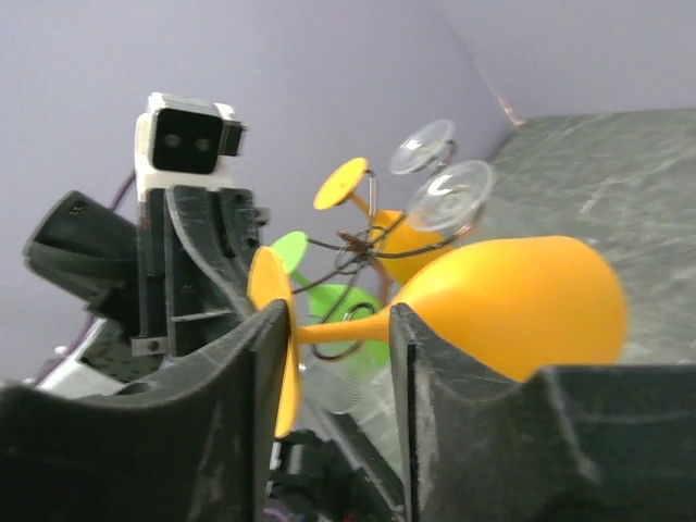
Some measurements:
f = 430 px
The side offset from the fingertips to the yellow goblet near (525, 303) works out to 2.9 in right.
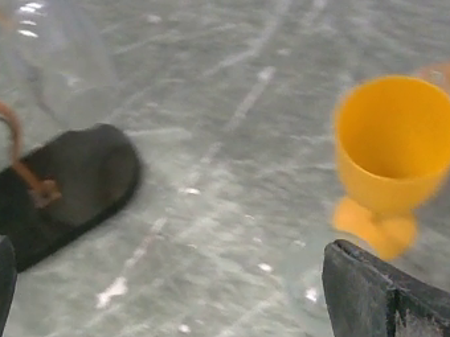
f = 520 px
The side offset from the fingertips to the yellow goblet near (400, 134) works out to 6.4 in right.
